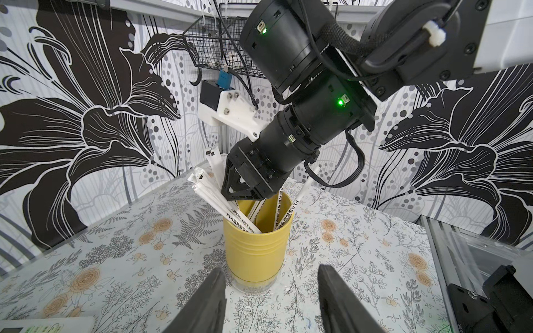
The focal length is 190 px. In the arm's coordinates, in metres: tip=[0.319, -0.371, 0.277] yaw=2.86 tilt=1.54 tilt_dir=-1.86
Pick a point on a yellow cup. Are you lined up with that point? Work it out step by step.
Yellow cup: at (256, 247)
Where the gripper would land if it went straight down: below the picture
Offset right in the picture ≈ -0.004 m
Offset up in the picture ≈ 0.123 m
Picture right, in the arm's axes = (cos(yaw), sin(yaw)) = (cos(2.86), sin(2.86)) = (-0.961, 0.278)
Picture up, in the arm's axes = (-sin(yaw), cos(yaw)) = (-0.278, -0.961)
Move = offset right × picture right + offset up × picture up = -0.004 × (-0.961, 0.278) + 0.123 × (-0.278, -0.961) = (-0.030, -0.119) m
Target = tip + move = (0.319, -0.371) + (-0.030, -0.119) = (0.289, -0.490) m
Distance to move = √((-0.030)² + (-0.119)²) = 0.123 m
Lined up (within 0.02 m)? 0.123 ≥ 0.02, so no
